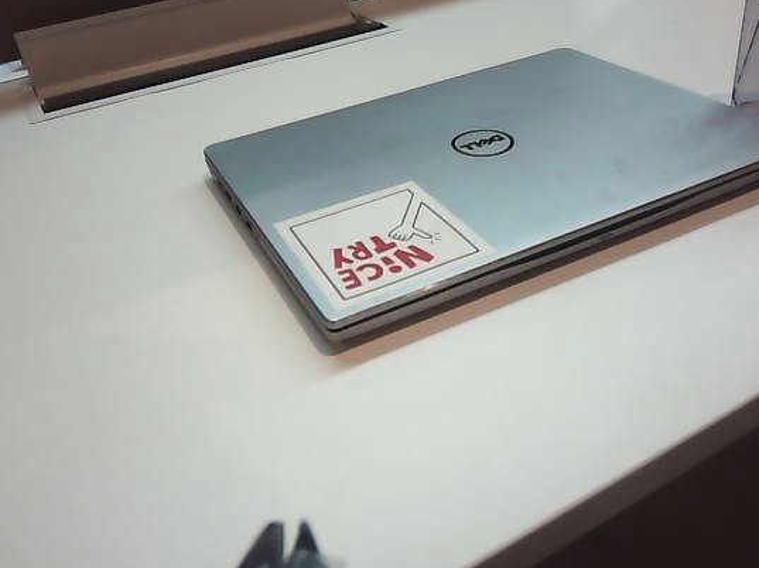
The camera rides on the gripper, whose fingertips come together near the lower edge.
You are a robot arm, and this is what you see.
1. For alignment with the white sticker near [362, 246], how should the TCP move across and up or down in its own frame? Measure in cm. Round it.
Right 1 centimeter; down 6 centimeters.
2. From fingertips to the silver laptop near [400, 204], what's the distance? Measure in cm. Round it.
29 centimeters.
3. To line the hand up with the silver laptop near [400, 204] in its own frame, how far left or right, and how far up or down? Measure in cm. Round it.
Right 4 centimeters; down 6 centimeters.
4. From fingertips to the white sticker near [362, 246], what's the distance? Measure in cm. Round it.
25 centimeters.
